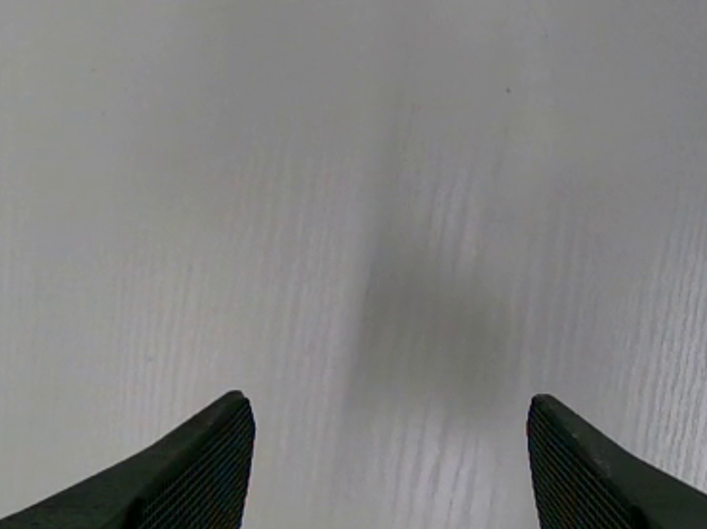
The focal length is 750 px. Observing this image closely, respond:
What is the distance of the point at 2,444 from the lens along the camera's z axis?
27.1cm

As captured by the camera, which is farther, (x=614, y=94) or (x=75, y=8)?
(x=75, y=8)

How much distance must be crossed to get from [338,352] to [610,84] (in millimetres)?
116

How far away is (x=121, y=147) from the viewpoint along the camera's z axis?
0.254 meters

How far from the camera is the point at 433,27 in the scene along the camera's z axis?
0.751 feet

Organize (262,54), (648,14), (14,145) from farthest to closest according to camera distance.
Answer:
1. (14,145)
2. (262,54)
3. (648,14)

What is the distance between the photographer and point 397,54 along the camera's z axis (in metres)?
0.232

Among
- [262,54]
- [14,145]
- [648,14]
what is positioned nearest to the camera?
[648,14]

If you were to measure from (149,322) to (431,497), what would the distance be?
111 mm

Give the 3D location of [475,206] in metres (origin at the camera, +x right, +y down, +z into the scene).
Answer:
(0.037, -0.017, 0.228)

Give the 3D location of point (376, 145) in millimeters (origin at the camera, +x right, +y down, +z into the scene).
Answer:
(7, -36, 234)

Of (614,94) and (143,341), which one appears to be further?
(143,341)

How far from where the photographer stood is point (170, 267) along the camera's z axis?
0.252 m

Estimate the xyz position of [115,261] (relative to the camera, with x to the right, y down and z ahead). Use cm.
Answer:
(-8.0, -0.1, 25.7)

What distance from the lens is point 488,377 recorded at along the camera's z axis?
22.9cm

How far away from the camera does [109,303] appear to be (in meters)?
0.258

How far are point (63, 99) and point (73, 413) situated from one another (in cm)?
10.7

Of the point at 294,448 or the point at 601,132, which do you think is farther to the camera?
the point at 294,448

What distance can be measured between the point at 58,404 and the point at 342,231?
0.120 meters

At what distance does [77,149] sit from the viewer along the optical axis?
0.846 feet

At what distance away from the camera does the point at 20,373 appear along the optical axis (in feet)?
0.878
